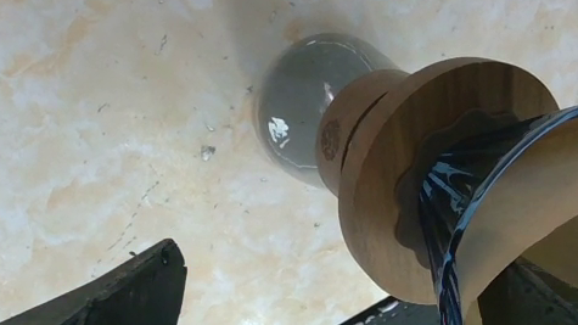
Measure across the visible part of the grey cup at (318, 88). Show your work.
Real size ≈ 8.8 cm
Endpoints: (274, 160), (351, 36)
Size in pixels = √((351 - 274)² + (160 - 36)²) = 146 px
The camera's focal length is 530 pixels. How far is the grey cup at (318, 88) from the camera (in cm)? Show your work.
Depth = focal length × real size / size in pixels = 530 × 8.8 / 146 = 31.9 cm
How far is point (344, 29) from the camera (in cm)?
31.2
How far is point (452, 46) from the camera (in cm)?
34.5
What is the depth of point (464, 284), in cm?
12.8
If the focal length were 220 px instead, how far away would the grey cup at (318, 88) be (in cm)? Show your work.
Depth = focal length × real size / size in pixels = 220 × 8.8 / 146 = 13.3 cm
